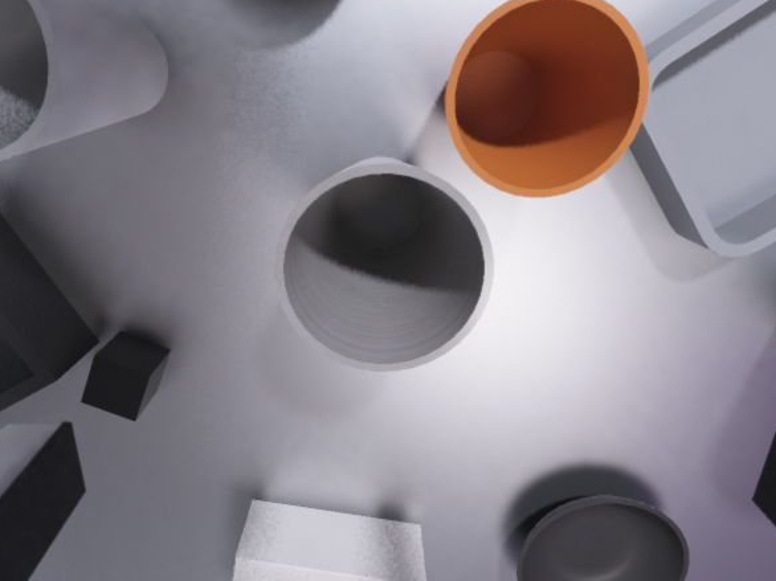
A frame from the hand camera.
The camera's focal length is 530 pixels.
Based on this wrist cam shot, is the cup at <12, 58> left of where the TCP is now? yep
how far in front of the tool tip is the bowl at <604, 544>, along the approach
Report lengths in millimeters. 186 mm
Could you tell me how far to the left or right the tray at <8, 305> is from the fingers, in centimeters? left by 18.1 cm
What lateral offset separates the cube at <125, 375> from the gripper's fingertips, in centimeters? left by 13.2 cm
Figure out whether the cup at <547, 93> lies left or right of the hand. right
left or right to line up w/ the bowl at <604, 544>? right
